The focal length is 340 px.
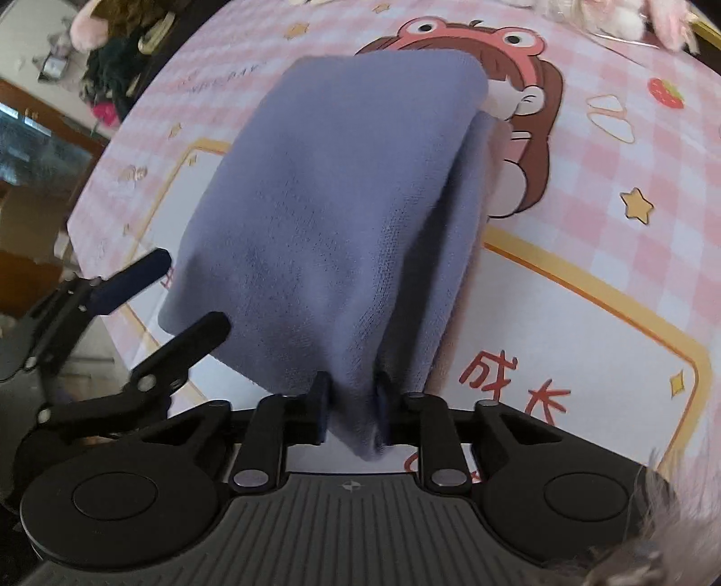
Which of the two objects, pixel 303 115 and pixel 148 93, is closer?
pixel 303 115

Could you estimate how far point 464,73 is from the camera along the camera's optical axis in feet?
0.44

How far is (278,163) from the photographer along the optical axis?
0.16 metres

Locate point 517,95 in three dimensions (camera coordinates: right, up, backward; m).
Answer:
(0.125, 0.152, -0.192)

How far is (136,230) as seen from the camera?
0.34 meters

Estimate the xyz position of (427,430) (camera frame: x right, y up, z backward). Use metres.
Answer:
(0.019, -0.031, -0.075)

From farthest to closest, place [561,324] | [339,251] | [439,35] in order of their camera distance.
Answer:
[439,35] → [561,324] → [339,251]

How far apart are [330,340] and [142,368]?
0.264ft

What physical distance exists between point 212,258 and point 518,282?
0.17 metres

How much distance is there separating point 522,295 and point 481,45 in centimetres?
22.3

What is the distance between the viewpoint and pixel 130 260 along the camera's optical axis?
12.84 inches

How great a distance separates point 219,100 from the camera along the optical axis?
33.0 cm

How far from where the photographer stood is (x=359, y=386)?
4.74 inches

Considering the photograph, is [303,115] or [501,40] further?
[501,40]

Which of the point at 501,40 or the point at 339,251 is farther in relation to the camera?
the point at 501,40

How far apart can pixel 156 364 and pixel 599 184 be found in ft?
0.86

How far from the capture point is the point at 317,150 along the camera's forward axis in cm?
15.1

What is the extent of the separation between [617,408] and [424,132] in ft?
0.57

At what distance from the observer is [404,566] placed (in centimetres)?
3.5

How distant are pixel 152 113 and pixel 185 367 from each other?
1.649 feet

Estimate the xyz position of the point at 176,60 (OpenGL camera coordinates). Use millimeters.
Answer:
(-326, 452, -449)

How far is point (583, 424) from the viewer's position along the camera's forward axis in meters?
0.14

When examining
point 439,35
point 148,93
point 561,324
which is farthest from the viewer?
point 148,93
